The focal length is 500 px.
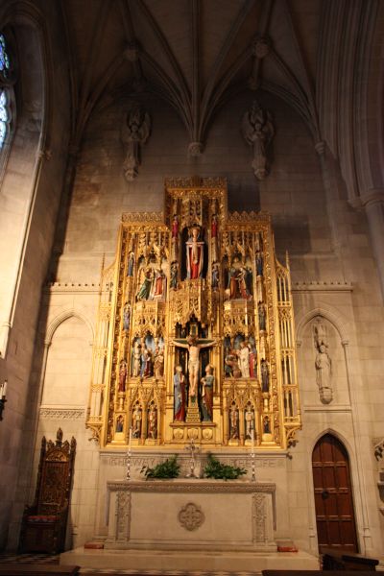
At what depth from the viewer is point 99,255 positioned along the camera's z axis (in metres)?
14.1

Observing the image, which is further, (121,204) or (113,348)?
(121,204)

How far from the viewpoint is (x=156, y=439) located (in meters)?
10.9

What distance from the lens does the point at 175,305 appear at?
1199cm

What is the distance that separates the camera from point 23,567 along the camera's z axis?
5.14 meters

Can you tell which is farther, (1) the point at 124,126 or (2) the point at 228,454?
(1) the point at 124,126

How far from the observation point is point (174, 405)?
1116cm

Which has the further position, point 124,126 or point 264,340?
point 124,126

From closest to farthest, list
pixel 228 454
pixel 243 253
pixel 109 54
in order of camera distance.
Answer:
1. pixel 228 454
2. pixel 243 253
3. pixel 109 54

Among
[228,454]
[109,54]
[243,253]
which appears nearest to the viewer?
[228,454]

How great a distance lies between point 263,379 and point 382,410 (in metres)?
2.91

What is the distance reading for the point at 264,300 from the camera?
39.8ft

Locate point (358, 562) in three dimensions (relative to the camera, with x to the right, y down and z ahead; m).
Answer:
(2.19, 3.61, 6.55)

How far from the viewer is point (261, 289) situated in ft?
40.1

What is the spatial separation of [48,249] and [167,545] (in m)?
8.54

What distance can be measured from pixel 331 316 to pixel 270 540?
6056 mm

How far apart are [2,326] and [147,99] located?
9.70m

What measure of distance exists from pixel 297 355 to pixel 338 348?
1055 mm

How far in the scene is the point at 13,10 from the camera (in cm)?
1145

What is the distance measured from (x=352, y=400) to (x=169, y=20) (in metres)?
12.1

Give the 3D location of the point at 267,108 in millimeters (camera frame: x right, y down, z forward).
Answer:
(2494, -5956, 16453)

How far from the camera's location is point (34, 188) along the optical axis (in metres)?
12.8

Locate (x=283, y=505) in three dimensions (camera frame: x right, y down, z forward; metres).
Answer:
(1.87, 4.43, 10.14)
